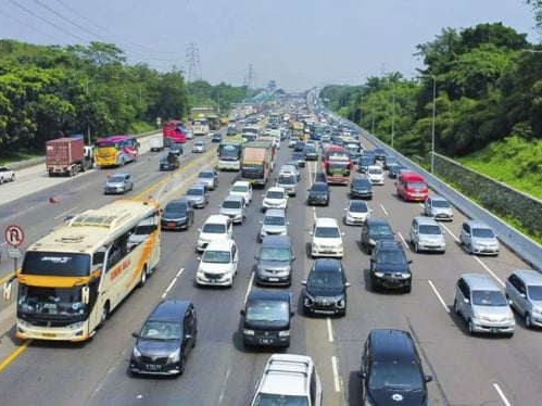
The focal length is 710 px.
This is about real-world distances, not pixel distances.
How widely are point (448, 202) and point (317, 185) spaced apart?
31.3 feet

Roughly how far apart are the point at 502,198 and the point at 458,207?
139 inches

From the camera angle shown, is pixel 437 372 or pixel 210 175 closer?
pixel 437 372

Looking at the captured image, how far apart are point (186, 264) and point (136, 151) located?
49064mm

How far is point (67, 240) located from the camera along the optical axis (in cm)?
2275

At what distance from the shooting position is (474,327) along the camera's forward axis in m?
23.1

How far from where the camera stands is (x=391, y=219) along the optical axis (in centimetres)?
4469

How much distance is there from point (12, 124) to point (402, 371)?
6720 centimetres

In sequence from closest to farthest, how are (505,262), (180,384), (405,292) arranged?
(180,384)
(405,292)
(505,262)

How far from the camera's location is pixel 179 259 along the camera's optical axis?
110 feet

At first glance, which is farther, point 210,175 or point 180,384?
point 210,175

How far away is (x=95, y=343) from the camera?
2212 cm

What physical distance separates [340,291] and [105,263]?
8.05 metres

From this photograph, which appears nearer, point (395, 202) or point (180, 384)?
point (180, 384)

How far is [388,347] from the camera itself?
17619 millimetres

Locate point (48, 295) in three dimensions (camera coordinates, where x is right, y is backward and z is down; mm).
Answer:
(-6547, -21221, 2733)

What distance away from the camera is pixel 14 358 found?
67.7 feet

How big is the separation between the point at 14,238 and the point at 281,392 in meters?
12.1

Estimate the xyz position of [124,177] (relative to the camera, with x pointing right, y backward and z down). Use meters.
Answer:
(-11.10, -54.48, -1.93)

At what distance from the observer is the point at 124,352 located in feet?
69.9

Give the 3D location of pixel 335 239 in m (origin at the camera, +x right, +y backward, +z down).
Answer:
(3.07, -34.11, 1.74)

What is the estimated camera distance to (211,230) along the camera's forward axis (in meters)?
35.0

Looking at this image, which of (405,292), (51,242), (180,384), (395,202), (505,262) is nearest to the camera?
(180,384)
